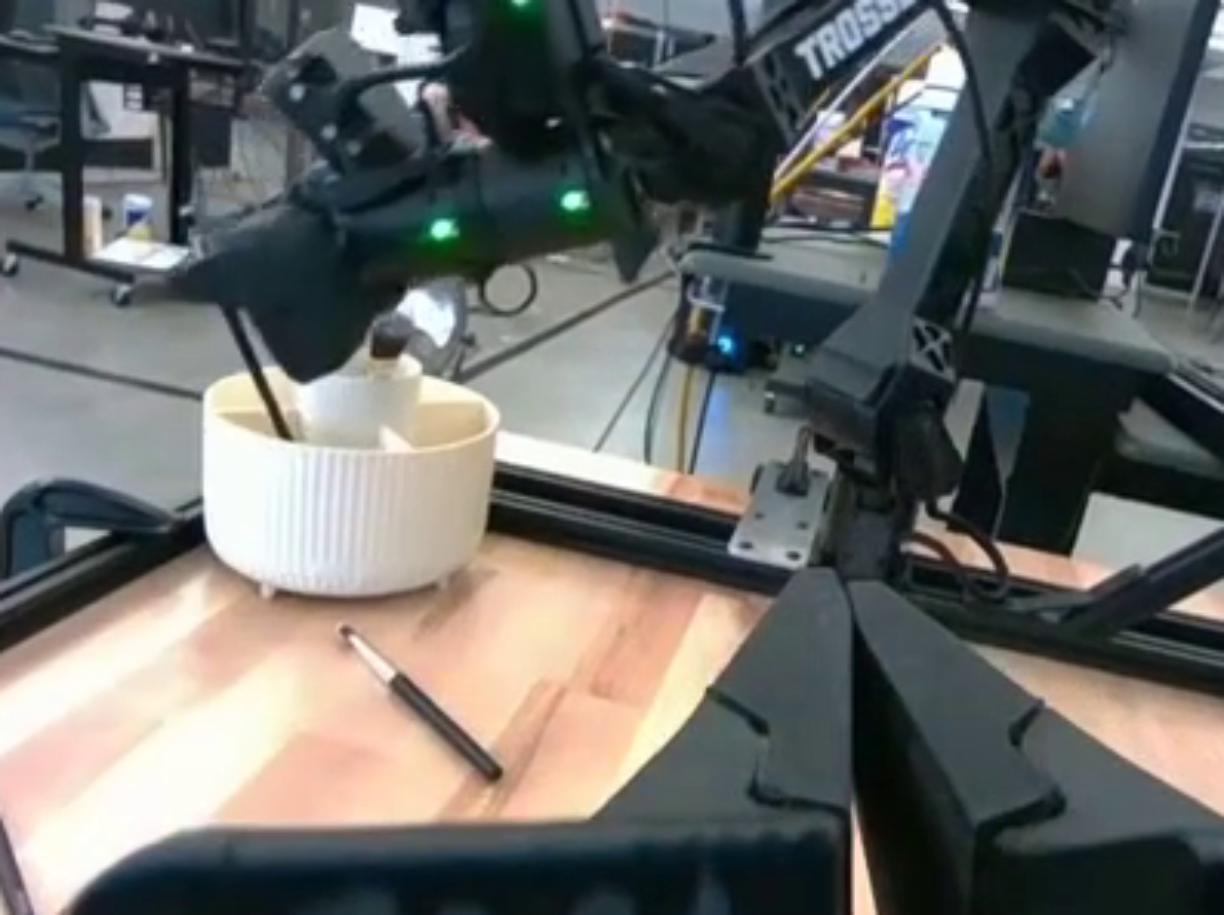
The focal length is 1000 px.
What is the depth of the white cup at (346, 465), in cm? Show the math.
Real span ≈ 14.0 cm
Edge pixels: (205, 465), (494, 465)
Span in pixels = 494 − 205 = 289 px
Depth = focal length × real span / span in pixels = 1000 × 14.0 / 289 = 48.4 cm
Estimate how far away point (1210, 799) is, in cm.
48.7
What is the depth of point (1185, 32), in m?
0.774
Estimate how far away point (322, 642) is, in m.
0.480
